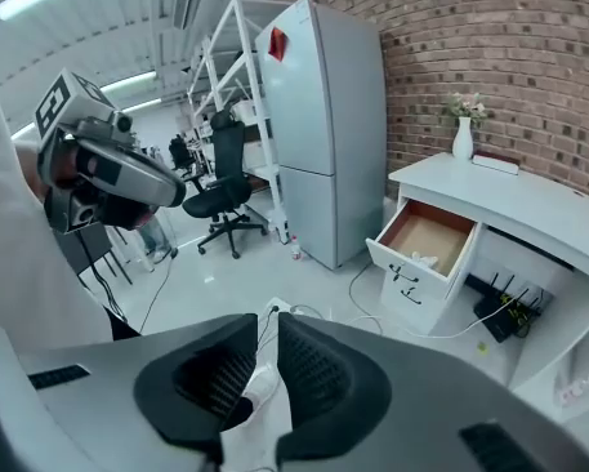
* **sensor-to-drawer @ (425, 236) distance:** 78.1 cm
